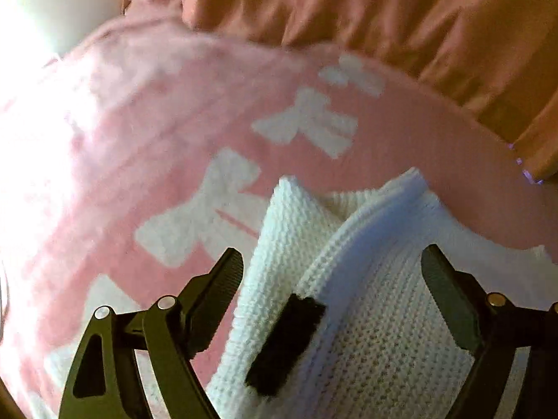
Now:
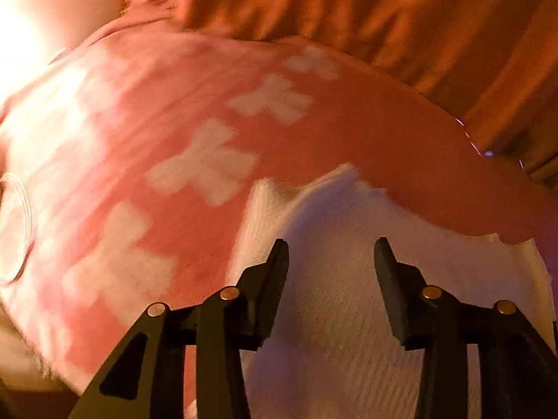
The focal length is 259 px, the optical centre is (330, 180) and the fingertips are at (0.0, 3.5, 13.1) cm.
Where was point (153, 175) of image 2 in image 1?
[144, 235]
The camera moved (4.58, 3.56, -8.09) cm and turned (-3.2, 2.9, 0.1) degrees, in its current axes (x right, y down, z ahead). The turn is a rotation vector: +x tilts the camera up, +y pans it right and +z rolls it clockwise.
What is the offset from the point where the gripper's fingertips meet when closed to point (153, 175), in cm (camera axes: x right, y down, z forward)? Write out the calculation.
In image 1: (144, 235)
Lens distortion: too large to triangulate
Depth ≈ 21.8 cm
Right of the camera ≈ -18.0 cm
Down from the camera ≈ -0.5 cm
Offset = (right, down, depth) - fingertips = (-18.0, -0.5, 21.8) - (0.0, 3.5, 13.1) = (-18.0, -4.0, 8.7) cm
Is that point where the fingertips would close? no
